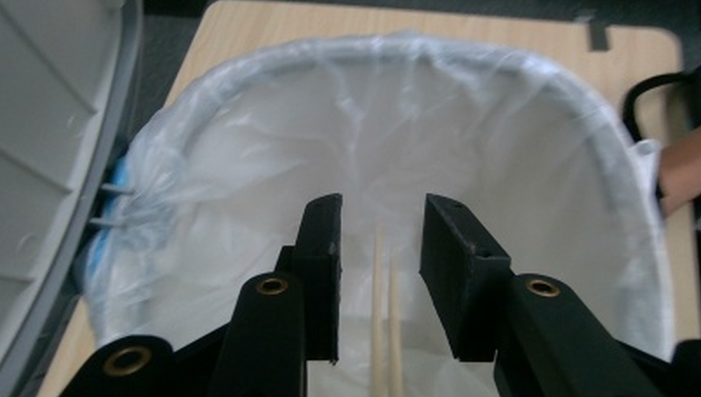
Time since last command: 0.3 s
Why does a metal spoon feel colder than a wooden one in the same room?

Metal conducts heat away from your hand faster than wood does.

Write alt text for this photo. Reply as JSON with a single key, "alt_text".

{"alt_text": "A black robot gripper above the inside of a plastic-lined bin, with two thin pale sticks between its jaws."}

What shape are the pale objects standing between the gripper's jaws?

Long, thin sticks

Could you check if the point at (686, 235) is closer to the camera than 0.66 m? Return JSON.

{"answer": true}

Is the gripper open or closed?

Open

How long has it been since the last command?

0.3 s

